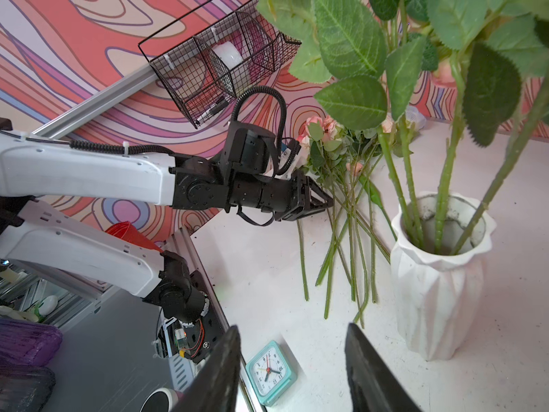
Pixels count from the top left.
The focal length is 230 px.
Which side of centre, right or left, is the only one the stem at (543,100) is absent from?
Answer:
left
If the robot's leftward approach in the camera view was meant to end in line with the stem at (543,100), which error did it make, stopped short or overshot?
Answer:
overshot
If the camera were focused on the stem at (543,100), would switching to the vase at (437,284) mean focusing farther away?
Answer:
yes
